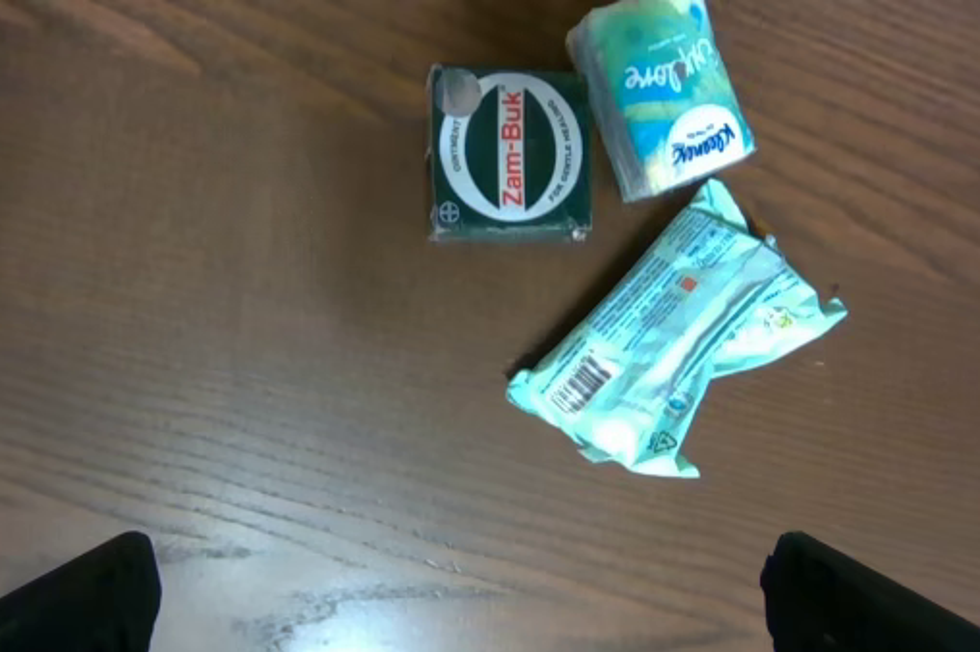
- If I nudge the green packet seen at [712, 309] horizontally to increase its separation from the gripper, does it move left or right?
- right
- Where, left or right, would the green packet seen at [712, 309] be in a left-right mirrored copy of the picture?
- left
